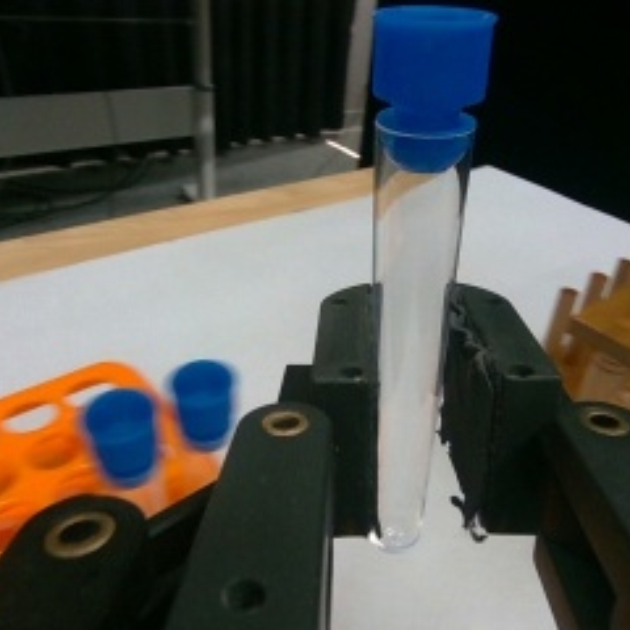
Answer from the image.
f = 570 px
The span of the blue cap seen at (119, 416) along its longest direction is 0.022 m.
In the real scene, the blue cap seen at (119, 416) and the blue-capped tube seen at (431, 40) are separated by 0.102 m, point to point.
The camera is separated from the blue-capped tube seen at (431, 40) by 0.061 m.
The camera depth at the blue cap seen at (119, 416) is 0.125 m.
